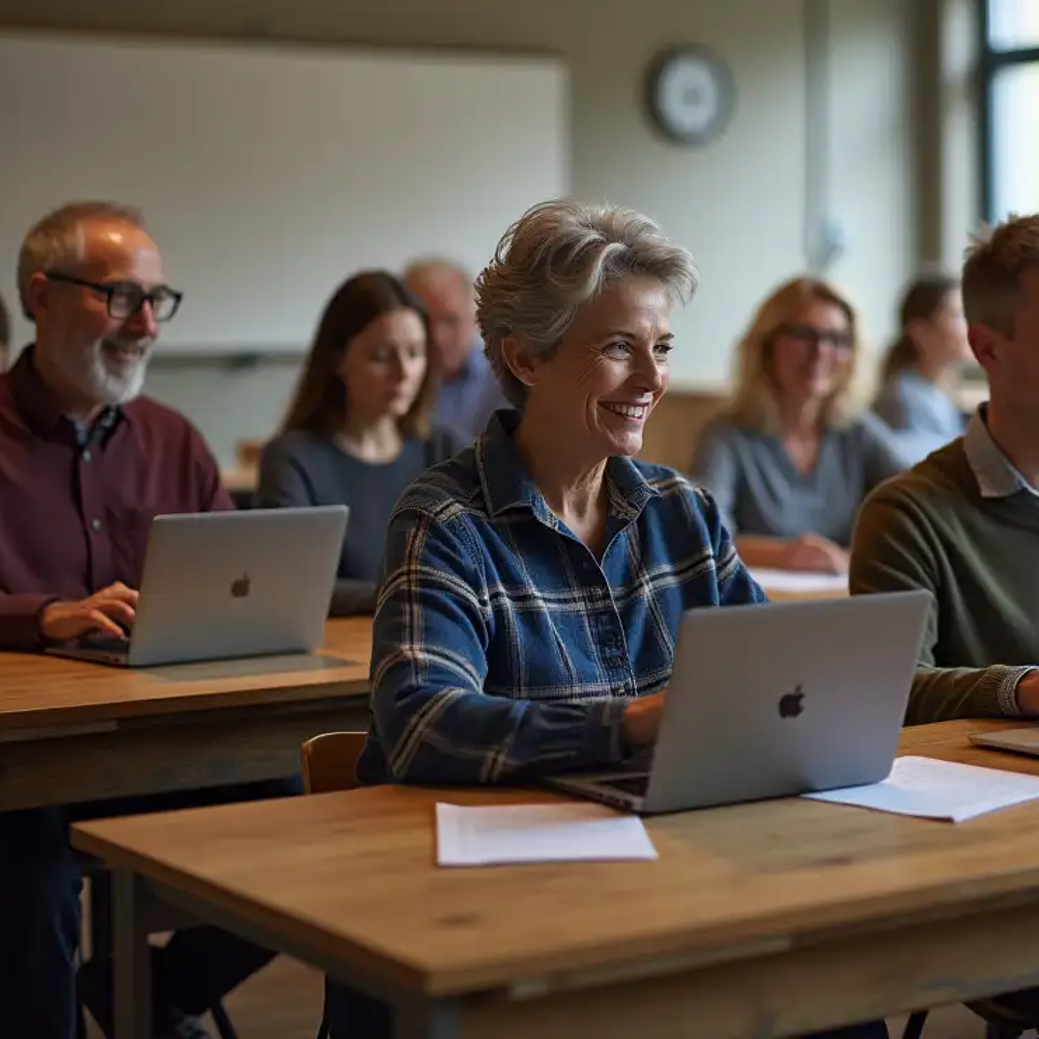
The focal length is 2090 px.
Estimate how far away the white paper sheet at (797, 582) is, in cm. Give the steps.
Endpoints: (753, 578), (848, 584)
Physical size ≈ 18.1 cm
Apparent size = √((848 − 753)² + (584 − 578)²) = 95 px
Depth = focal length × physical size / apparent size = 2090 × 18.1 / 95 = 398.2 cm
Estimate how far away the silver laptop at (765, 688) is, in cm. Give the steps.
Endpoints: (554, 779), (895, 748)
Physical size ≈ 32.4 cm
Apparent size = √((895 − 554)² + (779 − 748)²) = 342 px
Depth = focal length × physical size / apparent size = 2090 × 32.4 / 342 = 198.0 cm
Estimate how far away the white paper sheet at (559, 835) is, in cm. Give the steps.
Endpoints: (435, 837), (649, 837)
Physical size ≈ 19.1 cm
Apparent size = 649 − 435 = 214 px
Depth = focal length × physical size / apparent size = 2090 × 19.1 / 214 = 186.5 cm
